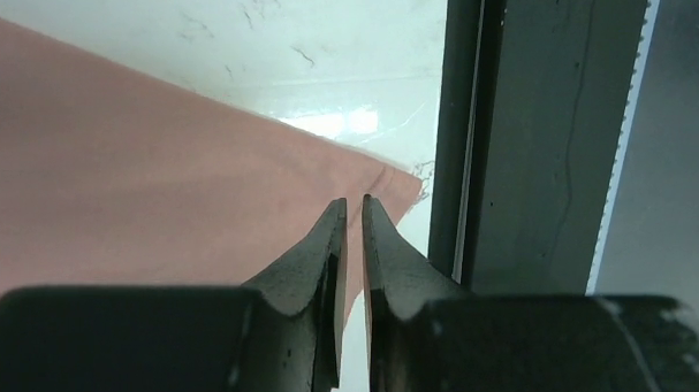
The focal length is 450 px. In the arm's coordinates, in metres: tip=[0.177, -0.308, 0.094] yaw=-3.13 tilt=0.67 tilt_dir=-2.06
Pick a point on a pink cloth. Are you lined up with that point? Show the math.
Pink cloth: at (124, 177)
Spot straight below the gripper: (292, 143)
Error right in the image ~ -0.077 m
Error up in the image ~ -0.007 m
Image right, in the arm's axes = (cos(yaw), sin(yaw)) = (cos(-3.13), sin(-3.13)) = (-1.000, -0.012)
Image up, in the arm's axes = (-sin(yaw), cos(yaw)) = (0.012, -1.000)
Move = error right * image right + error up * image up = -0.077 * (-1.000, -0.012) + (-0.007) * (0.012, -1.000) = (0.077, 0.008) m
Goal = tip + move = (0.177, -0.308) + (0.077, 0.008) = (0.254, -0.300) m
Distance to move = sqrt(0.077**2 + 0.008**2) = 0.077 m
Lined up (within 0.02 m)? 0.077 >= 0.02, so no
